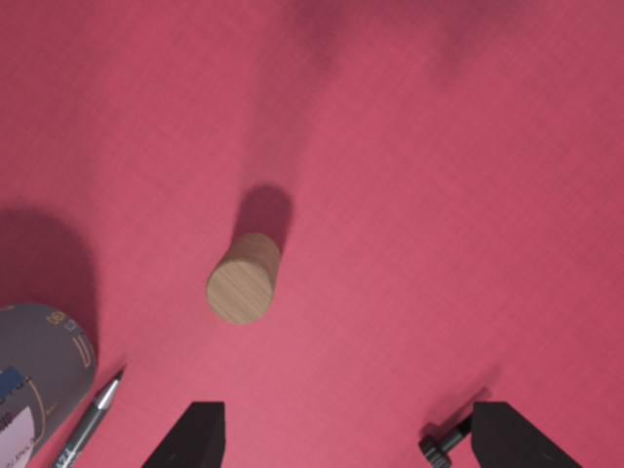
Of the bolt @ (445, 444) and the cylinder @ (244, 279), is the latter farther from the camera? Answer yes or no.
no

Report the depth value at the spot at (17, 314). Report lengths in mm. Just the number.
230

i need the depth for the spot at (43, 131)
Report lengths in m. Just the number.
0.235

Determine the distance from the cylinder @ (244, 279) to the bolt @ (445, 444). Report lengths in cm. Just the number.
15.1

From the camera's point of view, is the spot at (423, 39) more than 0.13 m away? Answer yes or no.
yes

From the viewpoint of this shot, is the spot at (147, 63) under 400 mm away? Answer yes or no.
yes

